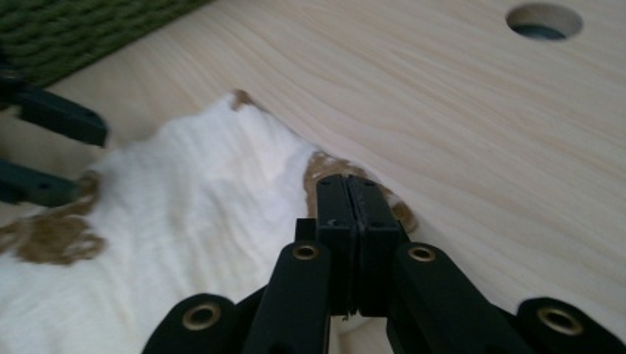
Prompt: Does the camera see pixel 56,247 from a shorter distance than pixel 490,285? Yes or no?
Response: no

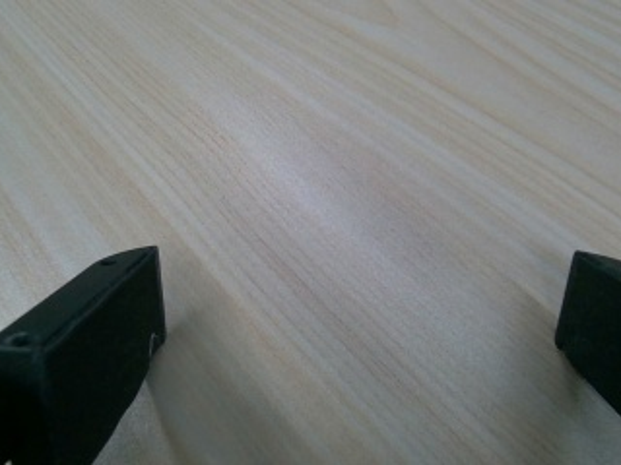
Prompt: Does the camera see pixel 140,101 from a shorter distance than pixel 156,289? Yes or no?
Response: no

